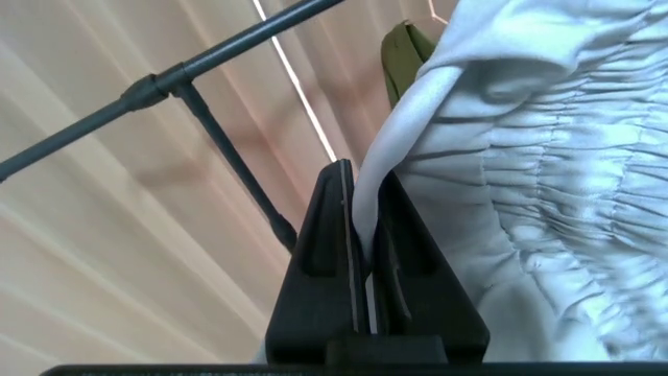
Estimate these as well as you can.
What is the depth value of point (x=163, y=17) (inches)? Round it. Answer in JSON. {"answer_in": 23}
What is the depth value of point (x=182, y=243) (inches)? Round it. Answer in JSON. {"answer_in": 34}
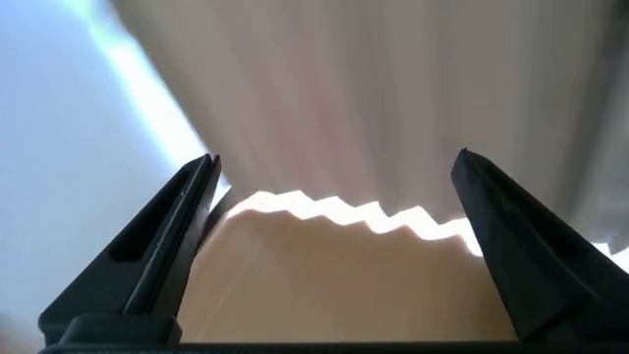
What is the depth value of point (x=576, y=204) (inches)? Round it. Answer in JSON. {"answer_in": 33}
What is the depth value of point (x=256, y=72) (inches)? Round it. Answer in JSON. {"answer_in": 37}
